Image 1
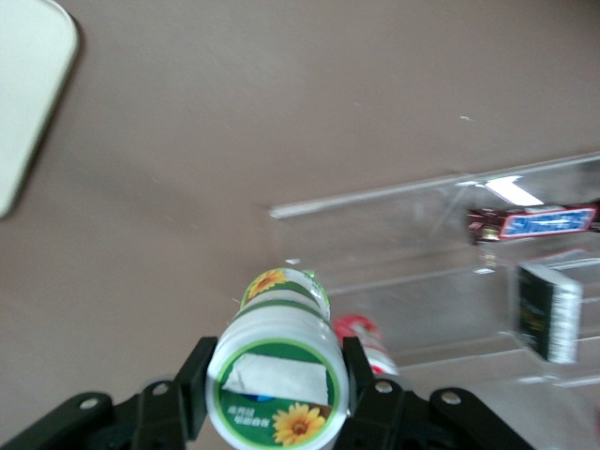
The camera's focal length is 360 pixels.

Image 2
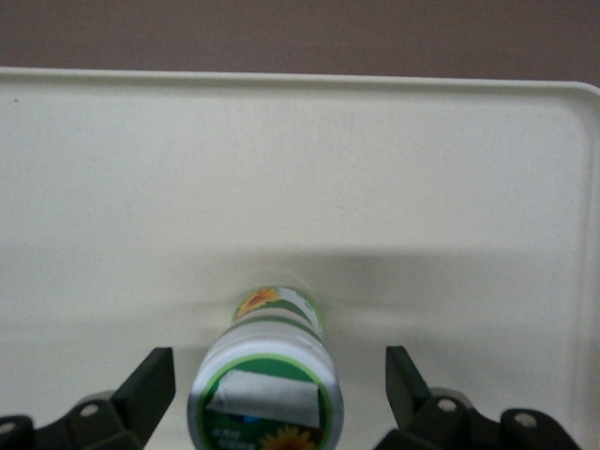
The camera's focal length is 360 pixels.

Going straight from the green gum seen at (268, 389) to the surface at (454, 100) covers 17.7 cm.
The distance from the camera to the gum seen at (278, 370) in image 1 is 12.8 cm.
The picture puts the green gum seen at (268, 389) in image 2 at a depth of 11.8 cm.
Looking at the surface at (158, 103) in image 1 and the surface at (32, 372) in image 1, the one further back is the surface at (32, 372) in image 1.
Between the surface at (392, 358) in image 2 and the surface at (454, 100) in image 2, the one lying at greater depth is the surface at (454, 100) in image 2.
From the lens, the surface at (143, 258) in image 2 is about 20.3 cm away.
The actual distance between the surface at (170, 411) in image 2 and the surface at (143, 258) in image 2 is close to 9.1 cm.
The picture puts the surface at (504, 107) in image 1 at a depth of 40.5 cm.
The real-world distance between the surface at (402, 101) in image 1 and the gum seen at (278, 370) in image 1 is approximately 35.8 cm.
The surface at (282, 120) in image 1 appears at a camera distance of 41.2 cm.
